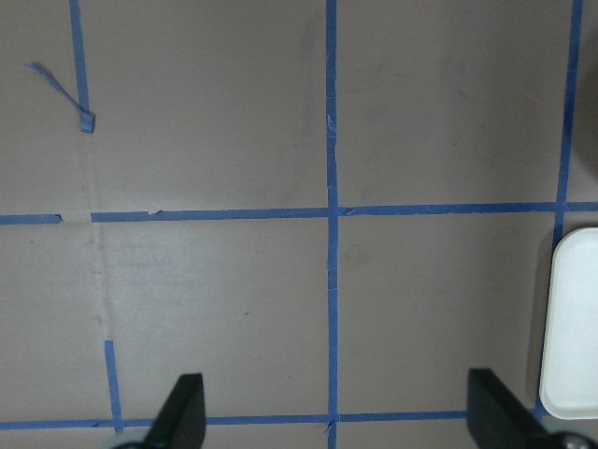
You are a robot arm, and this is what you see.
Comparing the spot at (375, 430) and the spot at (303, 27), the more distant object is the spot at (375, 430).
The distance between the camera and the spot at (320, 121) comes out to 43.3 centimetres.
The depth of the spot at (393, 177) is 44.5 centimetres.
